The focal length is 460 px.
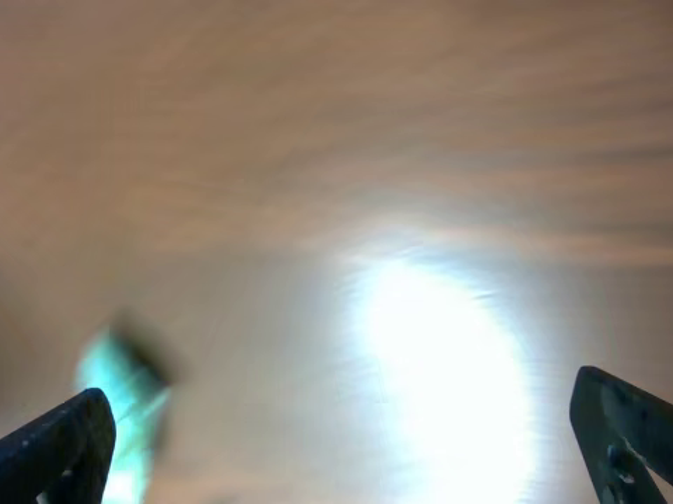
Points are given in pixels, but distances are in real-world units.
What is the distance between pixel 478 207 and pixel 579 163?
0.044m

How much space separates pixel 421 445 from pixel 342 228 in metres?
0.133

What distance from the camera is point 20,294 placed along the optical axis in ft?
1.170

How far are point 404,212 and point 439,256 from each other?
1.08 inches

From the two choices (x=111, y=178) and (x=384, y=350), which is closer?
(x=384, y=350)

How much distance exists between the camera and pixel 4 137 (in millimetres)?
305

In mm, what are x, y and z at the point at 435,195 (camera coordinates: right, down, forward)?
(46, -26, 212)

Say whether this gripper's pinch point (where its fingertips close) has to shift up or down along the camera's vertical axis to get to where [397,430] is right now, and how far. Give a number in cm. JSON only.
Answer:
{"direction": "down", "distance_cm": 6.9}

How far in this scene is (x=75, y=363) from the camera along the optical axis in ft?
1.181

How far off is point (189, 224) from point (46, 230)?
0.129m

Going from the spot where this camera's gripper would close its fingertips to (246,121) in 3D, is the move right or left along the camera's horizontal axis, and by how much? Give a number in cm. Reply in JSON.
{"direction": "left", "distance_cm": 4.5}

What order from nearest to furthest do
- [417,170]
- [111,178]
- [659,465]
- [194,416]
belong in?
[659,465] < [417,170] < [111,178] < [194,416]

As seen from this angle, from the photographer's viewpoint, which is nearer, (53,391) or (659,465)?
(659,465)

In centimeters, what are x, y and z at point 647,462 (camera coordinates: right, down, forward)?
(5.0, 3.4, 7.3)

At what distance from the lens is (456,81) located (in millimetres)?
193

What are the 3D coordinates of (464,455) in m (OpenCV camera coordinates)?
(0.071, 0.113, 0.252)

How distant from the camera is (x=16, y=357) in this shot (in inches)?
15.31

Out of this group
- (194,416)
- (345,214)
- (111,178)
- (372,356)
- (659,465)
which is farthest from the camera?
(194,416)

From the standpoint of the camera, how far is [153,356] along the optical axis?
1.054 feet

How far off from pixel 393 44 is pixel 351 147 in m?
0.049

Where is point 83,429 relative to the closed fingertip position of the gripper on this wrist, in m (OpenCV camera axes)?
(-0.045, -0.002, -0.012)

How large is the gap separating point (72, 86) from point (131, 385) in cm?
20.9

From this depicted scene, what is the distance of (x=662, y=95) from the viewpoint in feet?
0.555

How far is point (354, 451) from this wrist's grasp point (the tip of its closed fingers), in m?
0.206

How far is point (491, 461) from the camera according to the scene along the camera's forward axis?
9.70 inches

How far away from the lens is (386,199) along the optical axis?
221mm

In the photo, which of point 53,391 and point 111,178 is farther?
point 53,391
